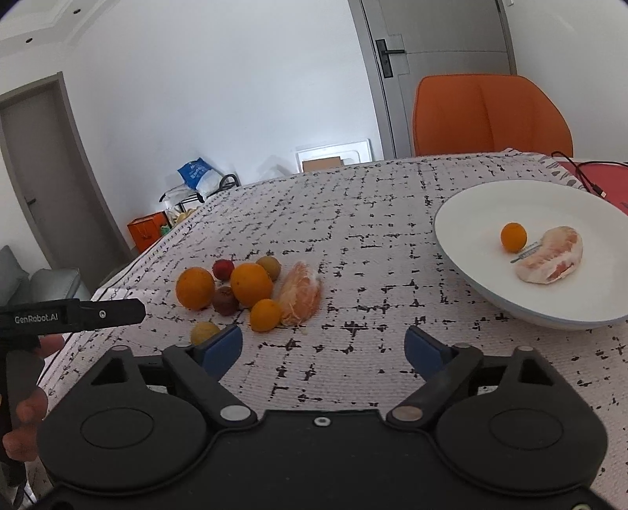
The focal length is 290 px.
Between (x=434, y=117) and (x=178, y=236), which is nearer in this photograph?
(x=178, y=236)

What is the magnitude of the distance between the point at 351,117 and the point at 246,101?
671mm

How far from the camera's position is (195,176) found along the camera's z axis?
178.1 centimetres

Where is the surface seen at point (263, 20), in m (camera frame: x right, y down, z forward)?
(-0.350, -1.417, 1.284)

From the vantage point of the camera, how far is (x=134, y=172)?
2.06m

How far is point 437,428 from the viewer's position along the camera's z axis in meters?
0.05

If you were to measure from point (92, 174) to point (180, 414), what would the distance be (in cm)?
304.5

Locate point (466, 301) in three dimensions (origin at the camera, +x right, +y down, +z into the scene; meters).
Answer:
(0.106, 0.031, 0.196)

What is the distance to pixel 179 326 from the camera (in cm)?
25.1

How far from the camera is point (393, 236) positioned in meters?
0.29

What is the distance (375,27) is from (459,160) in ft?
4.42

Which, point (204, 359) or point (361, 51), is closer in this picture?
point (204, 359)

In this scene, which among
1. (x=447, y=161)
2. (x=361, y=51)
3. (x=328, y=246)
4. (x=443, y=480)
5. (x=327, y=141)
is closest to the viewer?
(x=443, y=480)

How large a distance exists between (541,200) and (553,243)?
7.6 cm

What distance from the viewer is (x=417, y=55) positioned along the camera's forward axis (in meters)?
1.25

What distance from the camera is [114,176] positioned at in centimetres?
213.0

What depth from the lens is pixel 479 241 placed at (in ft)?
0.76

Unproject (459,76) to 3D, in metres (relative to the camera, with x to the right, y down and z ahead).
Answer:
(0.379, -0.511, 0.635)

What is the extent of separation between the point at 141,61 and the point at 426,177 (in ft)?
7.58

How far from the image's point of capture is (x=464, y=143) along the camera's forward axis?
644 millimetres

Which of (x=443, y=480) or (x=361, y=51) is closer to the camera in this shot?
(x=443, y=480)

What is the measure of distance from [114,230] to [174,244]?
99.62 inches

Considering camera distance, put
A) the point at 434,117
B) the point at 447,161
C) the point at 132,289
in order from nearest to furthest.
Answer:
the point at 132,289
the point at 447,161
the point at 434,117
